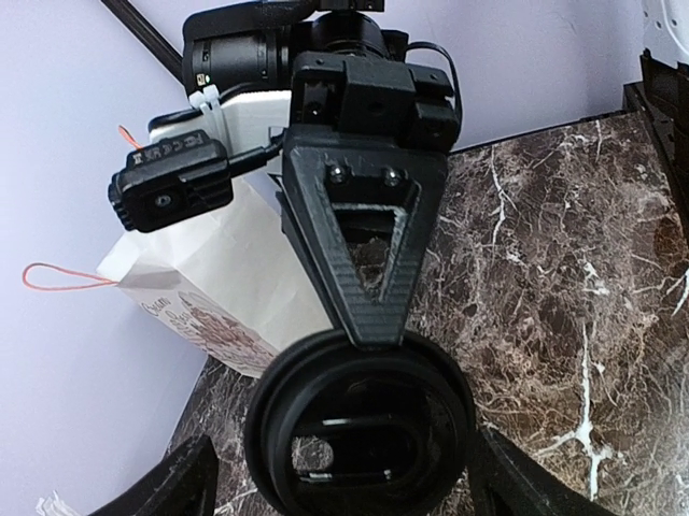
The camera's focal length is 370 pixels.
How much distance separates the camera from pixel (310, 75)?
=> 124 millimeters
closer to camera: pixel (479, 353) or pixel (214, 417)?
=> pixel (479, 353)
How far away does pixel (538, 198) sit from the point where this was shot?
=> 401 millimeters
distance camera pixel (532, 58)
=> 442 millimeters
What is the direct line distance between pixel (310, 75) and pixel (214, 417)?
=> 530 millimeters
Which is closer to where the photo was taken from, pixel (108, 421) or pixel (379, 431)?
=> pixel (379, 431)
